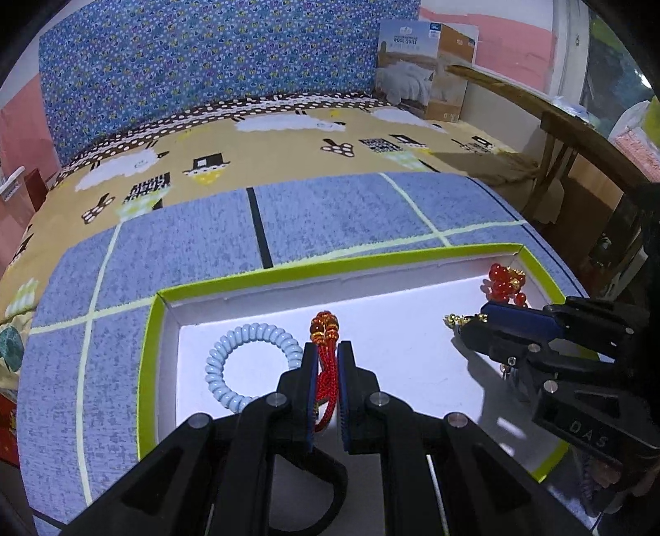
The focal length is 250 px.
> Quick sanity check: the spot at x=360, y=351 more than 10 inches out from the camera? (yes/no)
no
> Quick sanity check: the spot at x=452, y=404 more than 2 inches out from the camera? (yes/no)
yes
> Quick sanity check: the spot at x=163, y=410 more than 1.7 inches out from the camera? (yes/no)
yes
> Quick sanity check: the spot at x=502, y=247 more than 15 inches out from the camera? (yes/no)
no
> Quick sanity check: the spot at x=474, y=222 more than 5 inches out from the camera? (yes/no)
yes
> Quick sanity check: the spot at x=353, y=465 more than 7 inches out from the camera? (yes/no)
no
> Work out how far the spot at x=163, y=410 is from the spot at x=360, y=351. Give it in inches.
4.4 inches
